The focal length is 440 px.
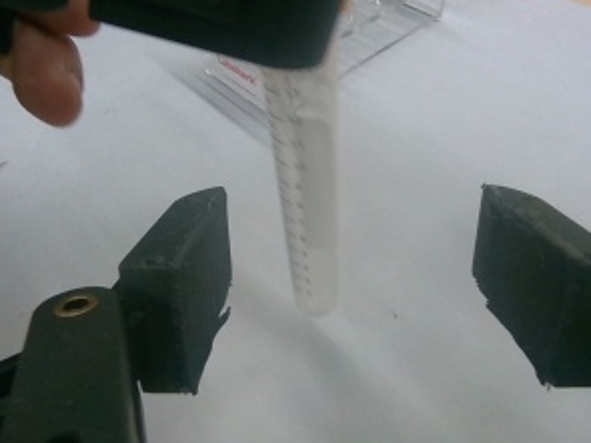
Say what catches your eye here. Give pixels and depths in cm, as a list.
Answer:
- tube [305, 217]: 11.6 cm

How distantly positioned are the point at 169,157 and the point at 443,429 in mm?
192

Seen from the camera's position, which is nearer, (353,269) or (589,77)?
(353,269)

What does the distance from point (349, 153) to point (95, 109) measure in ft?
0.546

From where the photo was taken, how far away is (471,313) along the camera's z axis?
17.3 cm

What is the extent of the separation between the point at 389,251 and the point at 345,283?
0.026 metres

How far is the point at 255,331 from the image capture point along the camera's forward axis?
0.180 meters

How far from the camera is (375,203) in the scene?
0.213m

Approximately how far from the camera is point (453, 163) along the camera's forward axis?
22.3 centimetres

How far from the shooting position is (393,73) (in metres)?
0.275

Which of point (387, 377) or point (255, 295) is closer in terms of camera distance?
point (387, 377)

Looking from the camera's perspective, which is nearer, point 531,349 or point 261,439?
point 531,349

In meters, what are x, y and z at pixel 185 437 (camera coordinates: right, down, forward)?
(-0.039, 0.078, 0.158)

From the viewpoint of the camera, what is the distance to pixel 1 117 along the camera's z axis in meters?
0.287

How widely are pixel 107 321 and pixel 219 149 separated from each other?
19.1 centimetres

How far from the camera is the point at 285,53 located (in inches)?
2.87

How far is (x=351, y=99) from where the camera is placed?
26.3cm

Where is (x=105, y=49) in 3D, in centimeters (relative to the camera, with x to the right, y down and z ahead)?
(-13.9, -12.6, 32.7)
